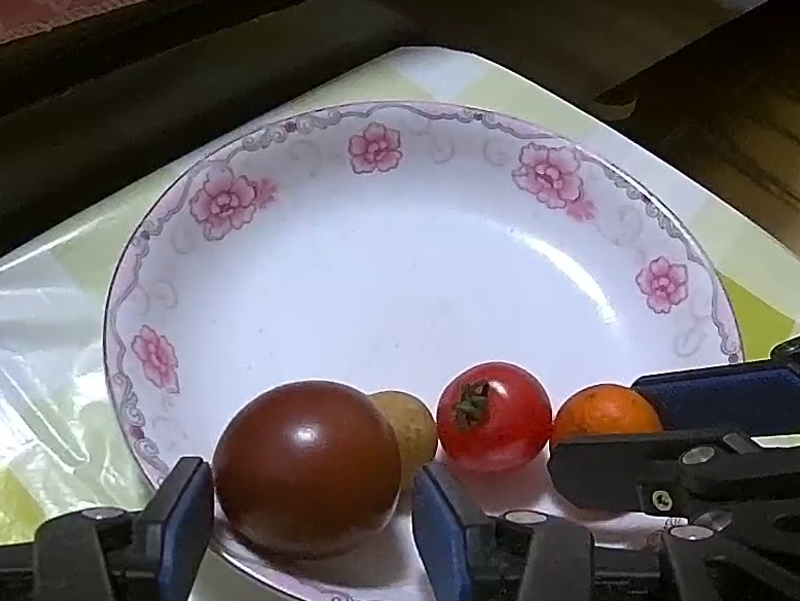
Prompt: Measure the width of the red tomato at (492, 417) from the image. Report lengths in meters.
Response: ~0.030 m.

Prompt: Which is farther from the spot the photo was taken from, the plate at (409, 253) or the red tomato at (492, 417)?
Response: The plate.

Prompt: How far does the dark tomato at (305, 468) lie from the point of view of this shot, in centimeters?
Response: ~15.1 cm.

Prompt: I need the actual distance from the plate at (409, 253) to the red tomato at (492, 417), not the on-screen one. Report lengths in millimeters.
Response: ~85 mm.

